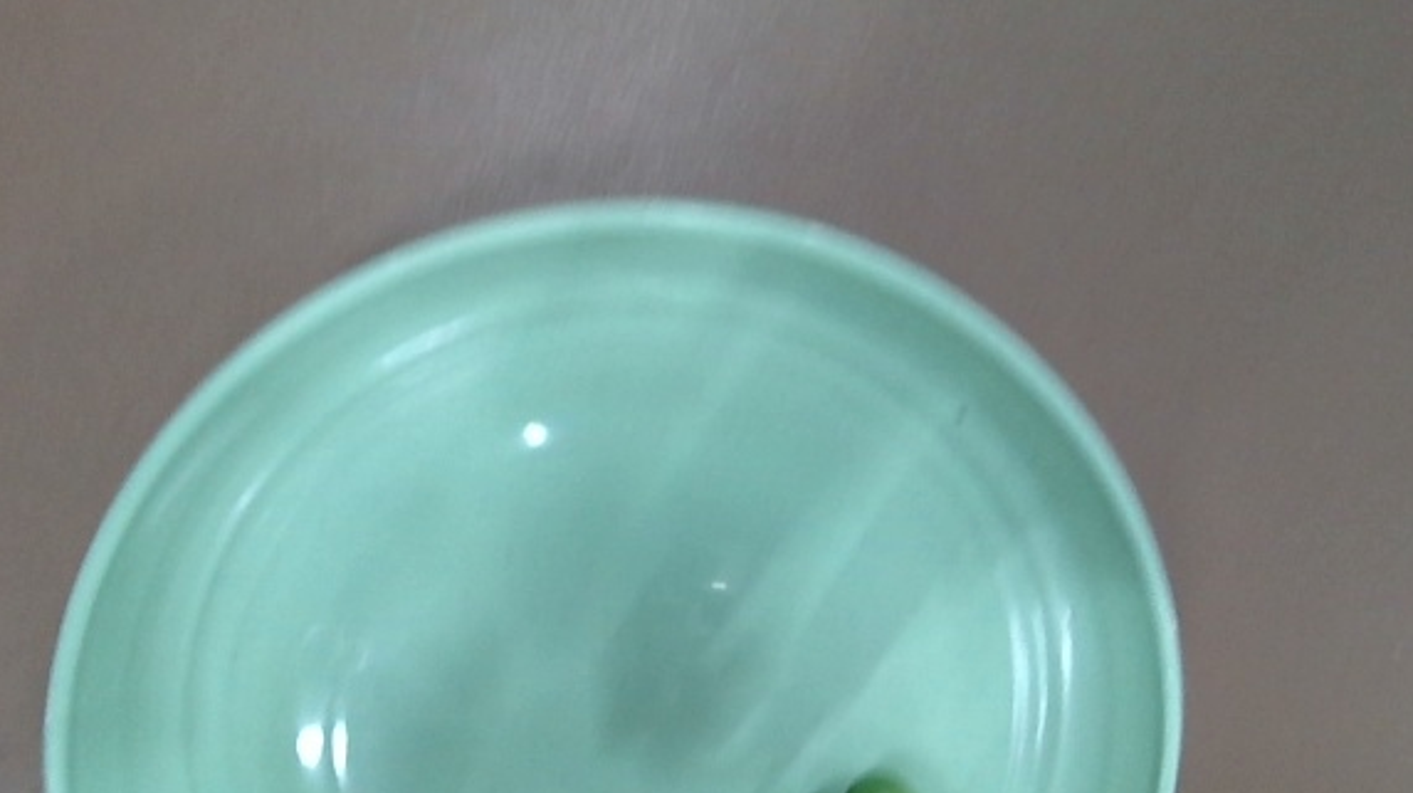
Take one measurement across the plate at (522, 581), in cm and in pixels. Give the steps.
Physical span ≈ 18.5 cm
Opposite edges: (65, 618), (1172, 603)
Span in the image = √((1172 − 65)² + (618 − 603)²) = 1107 px
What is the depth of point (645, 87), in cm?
16.7
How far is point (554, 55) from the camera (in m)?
0.16
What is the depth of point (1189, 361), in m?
0.19
